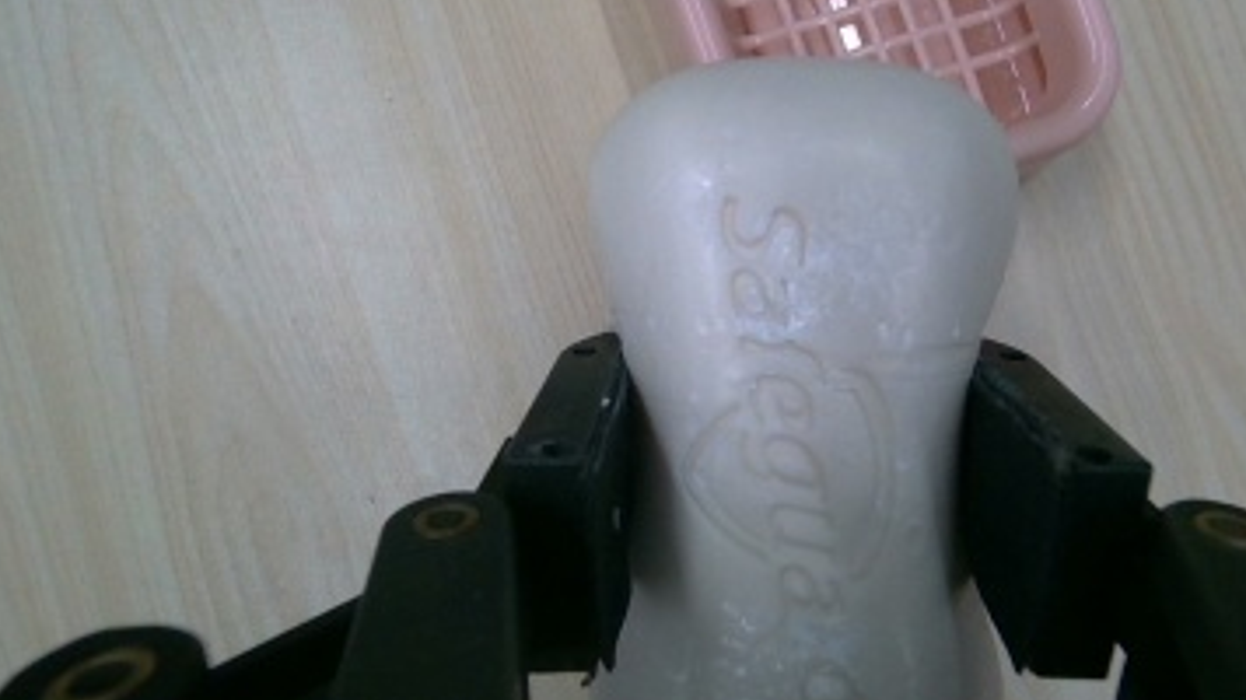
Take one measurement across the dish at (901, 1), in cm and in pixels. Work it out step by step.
Actual size ≈ 8.8 cm
Edges: (687, 38), (1114, 38)
Size in the image = 1114 − 687 = 427 px
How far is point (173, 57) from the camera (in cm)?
17.8
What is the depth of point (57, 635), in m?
0.17
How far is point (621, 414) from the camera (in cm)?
7.9
